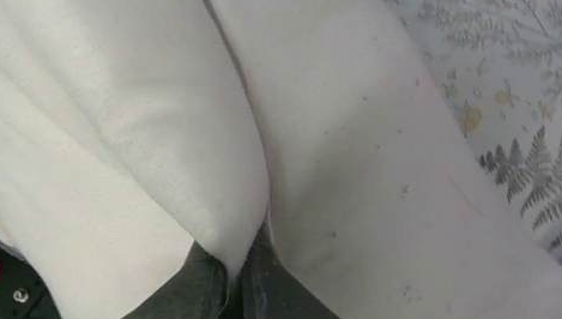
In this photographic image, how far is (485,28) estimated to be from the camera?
1.384 ft

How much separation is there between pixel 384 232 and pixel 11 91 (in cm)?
12.3

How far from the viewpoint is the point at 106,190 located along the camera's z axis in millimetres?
146

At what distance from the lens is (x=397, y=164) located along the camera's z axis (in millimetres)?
174

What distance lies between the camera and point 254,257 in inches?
4.40

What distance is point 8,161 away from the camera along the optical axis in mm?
165

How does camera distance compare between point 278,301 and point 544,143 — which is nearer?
point 278,301

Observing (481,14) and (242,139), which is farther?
(481,14)

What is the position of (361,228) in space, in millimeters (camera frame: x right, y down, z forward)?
(25, 22, 167)

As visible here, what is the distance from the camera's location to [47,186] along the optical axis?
159mm

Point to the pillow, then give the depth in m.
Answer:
(134, 102), 0.118 m

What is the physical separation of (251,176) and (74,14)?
5.7 cm

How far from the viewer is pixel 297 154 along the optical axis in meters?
0.158

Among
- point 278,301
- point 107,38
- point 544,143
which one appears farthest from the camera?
point 544,143

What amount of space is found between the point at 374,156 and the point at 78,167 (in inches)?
3.62

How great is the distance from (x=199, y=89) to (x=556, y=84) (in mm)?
358

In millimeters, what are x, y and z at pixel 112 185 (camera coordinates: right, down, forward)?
(-49, 7, 144)

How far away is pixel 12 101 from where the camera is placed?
14.8 centimetres
